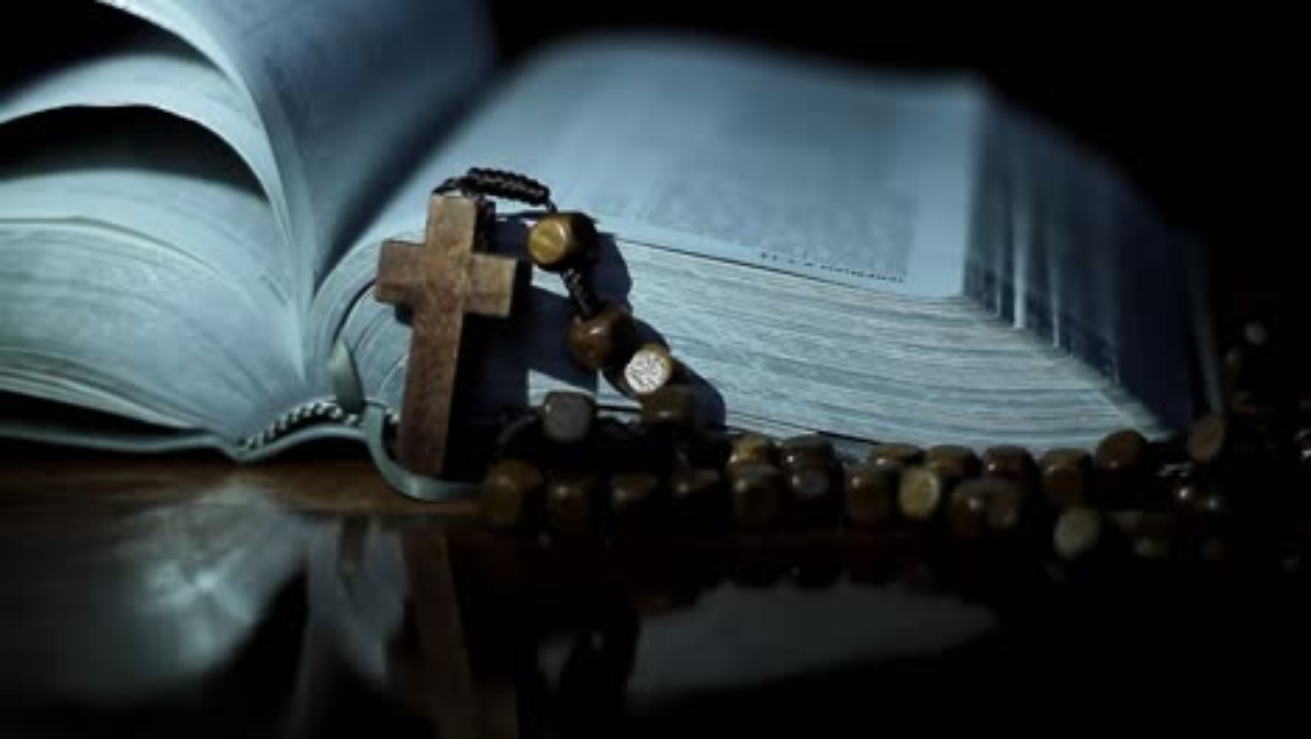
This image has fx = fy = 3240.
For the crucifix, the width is 0.8 in.
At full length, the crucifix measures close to 1.6 in.
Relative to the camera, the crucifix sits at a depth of 18.8 in.
